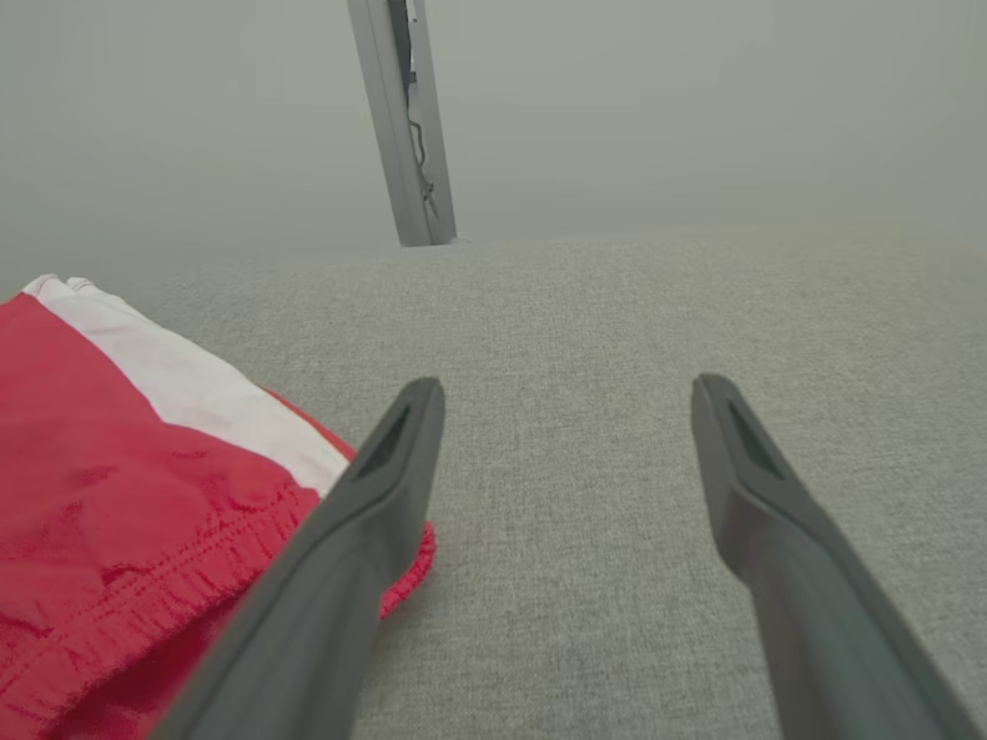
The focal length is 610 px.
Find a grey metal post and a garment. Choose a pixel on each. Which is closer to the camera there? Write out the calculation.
Grey metal post: at (383, 28), depth ~ 59.2 cm
Garment: at (10, 464), depth ~ 19.0 cm
Comparison: 19.0 < 59.2
Closer to the camera: garment
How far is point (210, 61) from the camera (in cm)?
58.8
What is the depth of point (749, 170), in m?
0.68
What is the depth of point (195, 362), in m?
0.24
